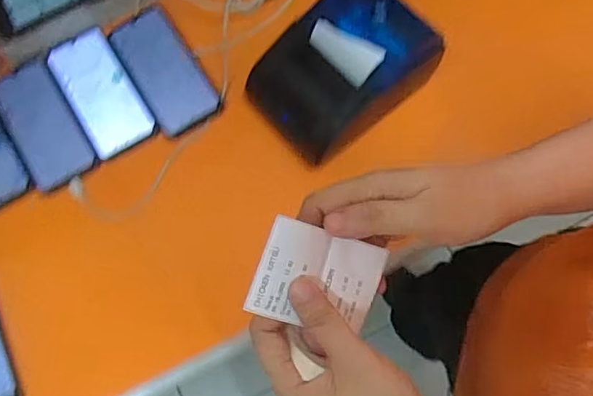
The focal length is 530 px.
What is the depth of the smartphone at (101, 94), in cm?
64.7
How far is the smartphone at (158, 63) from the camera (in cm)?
64.4
